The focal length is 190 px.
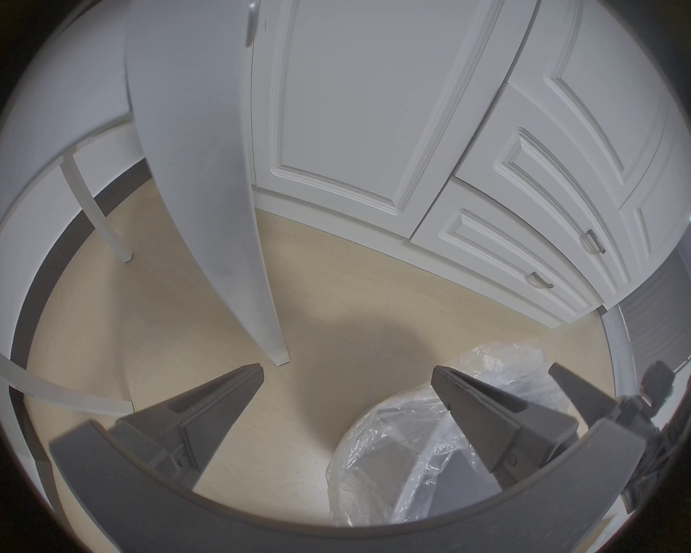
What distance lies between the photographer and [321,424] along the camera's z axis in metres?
0.26

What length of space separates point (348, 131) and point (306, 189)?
0.16 m

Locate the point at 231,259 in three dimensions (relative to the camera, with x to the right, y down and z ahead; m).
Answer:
(-0.043, -0.007, 0.064)

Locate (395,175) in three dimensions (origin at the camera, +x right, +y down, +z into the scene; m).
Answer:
(0.096, -0.191, 0.318)

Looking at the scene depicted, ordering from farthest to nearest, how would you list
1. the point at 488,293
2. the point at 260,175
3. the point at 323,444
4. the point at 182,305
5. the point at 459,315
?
the point at 488,293 → the point at 459,315 → the point at 260,175 → the point at 182,305 → the point at 323,444

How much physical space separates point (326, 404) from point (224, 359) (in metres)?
0.19

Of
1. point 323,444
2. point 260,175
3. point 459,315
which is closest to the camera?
point 323,444

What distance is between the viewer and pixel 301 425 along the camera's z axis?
0.827 ft

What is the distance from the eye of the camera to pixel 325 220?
0.47m

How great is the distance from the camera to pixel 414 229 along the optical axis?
39.8cm

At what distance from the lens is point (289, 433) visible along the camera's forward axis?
24.0 centimetres

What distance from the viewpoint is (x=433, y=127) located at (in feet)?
0.75

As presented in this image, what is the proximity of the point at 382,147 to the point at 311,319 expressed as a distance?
345mm

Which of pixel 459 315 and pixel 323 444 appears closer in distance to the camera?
pixel 323 444

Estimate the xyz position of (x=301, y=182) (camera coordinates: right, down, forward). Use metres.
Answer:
(-0.096, -0.209, 0.382)

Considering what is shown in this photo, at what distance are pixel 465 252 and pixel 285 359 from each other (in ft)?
1.46

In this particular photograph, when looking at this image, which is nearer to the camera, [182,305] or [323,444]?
[323,444]

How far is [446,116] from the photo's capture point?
208 millimetres

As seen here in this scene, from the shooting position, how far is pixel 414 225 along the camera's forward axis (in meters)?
0.39

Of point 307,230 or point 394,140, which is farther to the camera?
point 307,230

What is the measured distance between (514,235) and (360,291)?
37.5 cm

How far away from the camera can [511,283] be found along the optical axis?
0.42 meters

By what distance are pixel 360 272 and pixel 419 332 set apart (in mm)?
197
